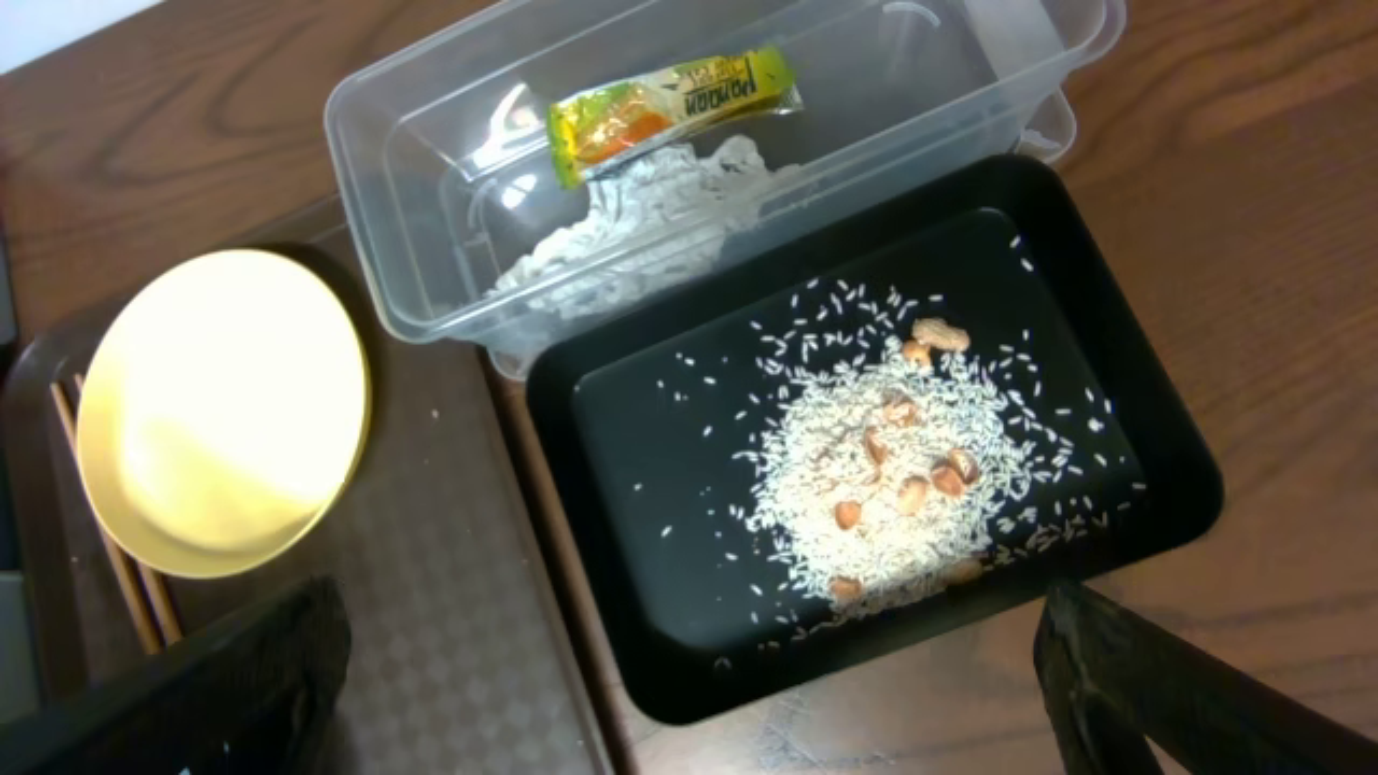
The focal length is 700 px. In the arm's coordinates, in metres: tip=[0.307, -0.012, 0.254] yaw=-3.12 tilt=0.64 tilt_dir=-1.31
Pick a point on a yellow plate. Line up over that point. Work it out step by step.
Yellow plate: at (222, 420)
Spot straight below the gripper: (776, 551)
Error right in the image ~ -0.324 m
Error up in the image ~ 0.069 m
Image right, in the arm's axes = (cos(yaw), sin(yaw)) = (cos(-3.12), sin(-3.12)) = (-1.000, -0.022)
Image up, in the arm's axes = (-sin(yaw), cos(yaw)) = (0.022, -1.000)
Move = error right * image right + error up * image up = -0.324 * (-1.000, -0.022) + 0.069 * (0.022, -1.000) = (0.326, -0.062) m
Target = tip + move = (0.307, -0.012) + (0.326, -0.062) = (0.633, -0.074) m
Length of the move = sqrt(0.326**2 + (-0.062)**2) = 0.332 m
Lined up to begin with (within 0.02 m)? 0.332 >= 0.02, so no
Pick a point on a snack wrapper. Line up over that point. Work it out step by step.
Snack wrapper: at (619, 119)
Spot straight below the gripper: (776, 551)
Error right in the image ~ -0.076 m
Error up in the image ~ 0.222 m
Image right, in the arm's axes = (cos(yaw), sin(yaw)) = (cos(-3.12), sin(-3.12)) = (-1.000, -0.022)
Image up, in the arm's axes = (-sin(yaw), cos(yaw)) = (0.022, -1.000)
Move = error right * image right + error up * image up = -0.076 * (-1.000, -0.022) + 0.222 * (0.022, -1.000) = (0.081, -0.220) m
Target = tip + move = (0.307, -0.012) + (0.081, -0.220) = (0.388, -0.232) m
Length of the move = sqrt(0.081**2 + (-0.220)**2) = 0.234 m
Lined up to begin with (within 0.02 m)? 0.234 >= 0.02, so no
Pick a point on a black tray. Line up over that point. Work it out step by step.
Black tray: at (950, 237)
Spot straight below the gripper: (776, 551)
Error right in the image ~ 0.092 m
Error up in the image ~ 0.159 m
Image right, in the arm's axes = (cos(yaw), sin(yaw)) = (cos(-3.12), sin(-3.12)) = (-1.000, -0.022)
Image up, in the arm's axes = (-sin(yaw), cos(yaw)) = (0.022, -1.000)
Move = error right * image right + error up * image up = 0.092 * (-1.000, -0.022) + 0.159 * (0.022, -1.000) = (-0.089, -0.161) m
Target = tip + move = (0.307, -0.012) + (-0.089, -0.161) = (0.218, -0.173) m
Length of the move = sqrt((-0.089)**2 + (-0.161)**2) = 0.184 m
Lined up to begin with (within 0.02 m)? 0.184 >= 0.02, so no
